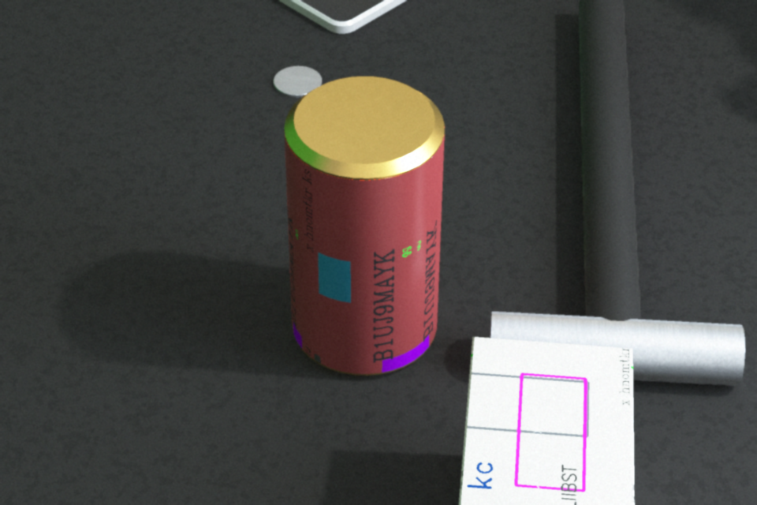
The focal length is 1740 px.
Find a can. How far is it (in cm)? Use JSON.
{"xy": [364, 223], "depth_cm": 70.8}
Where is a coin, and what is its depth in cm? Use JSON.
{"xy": [296, 81], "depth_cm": 93.0}
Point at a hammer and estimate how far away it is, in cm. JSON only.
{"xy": [618, 237], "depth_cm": 80.5}
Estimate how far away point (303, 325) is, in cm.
76.7
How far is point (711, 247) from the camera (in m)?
0.84
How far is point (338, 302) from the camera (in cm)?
74.1
